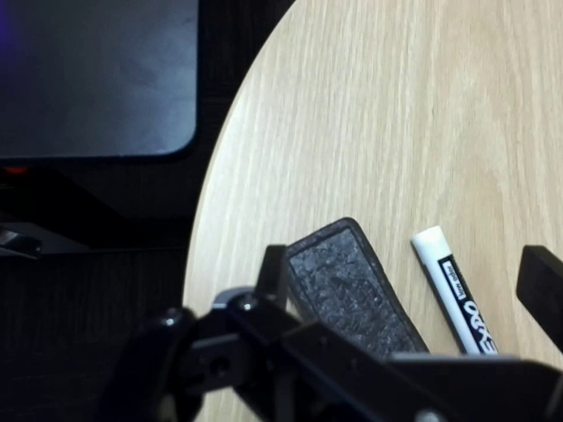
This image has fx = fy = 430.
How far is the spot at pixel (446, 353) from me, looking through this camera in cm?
It's roughly 24.4 centimetres from the lens.
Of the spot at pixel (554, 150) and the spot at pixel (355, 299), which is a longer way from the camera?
Farther: the spot at pixel (554, 150)
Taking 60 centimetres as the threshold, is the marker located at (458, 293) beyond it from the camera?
No.
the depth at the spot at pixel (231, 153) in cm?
About 27.1 centimetres from the camera.
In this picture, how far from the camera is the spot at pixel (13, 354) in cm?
The depth is 94.1 centimetres.
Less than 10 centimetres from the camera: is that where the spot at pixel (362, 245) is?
No.
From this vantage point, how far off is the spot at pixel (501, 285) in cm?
Looks like 25.3 centimetres.
